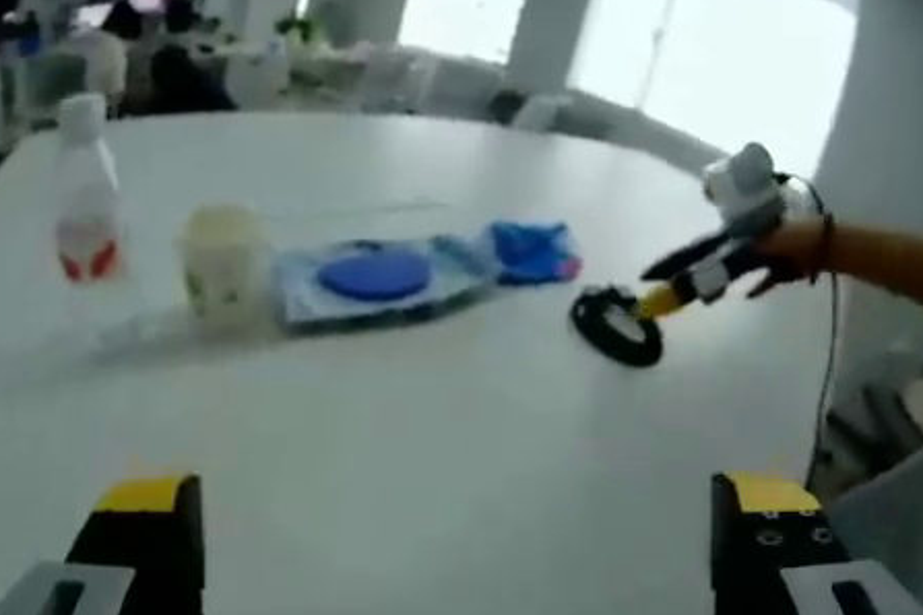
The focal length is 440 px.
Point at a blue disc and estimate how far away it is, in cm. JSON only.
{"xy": [383, 275], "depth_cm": 39.5}
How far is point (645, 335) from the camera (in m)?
0.429
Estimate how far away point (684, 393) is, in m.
0.365
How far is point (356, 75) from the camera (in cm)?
273.4
